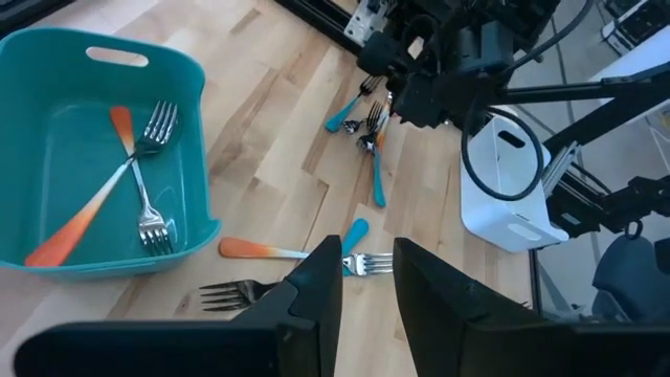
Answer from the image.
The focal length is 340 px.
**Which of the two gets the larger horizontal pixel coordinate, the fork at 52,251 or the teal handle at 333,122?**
the teal handle

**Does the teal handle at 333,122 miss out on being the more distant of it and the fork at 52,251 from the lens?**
no

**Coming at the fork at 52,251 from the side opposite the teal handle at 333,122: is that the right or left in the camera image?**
left

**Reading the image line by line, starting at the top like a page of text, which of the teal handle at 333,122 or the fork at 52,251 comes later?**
the fork

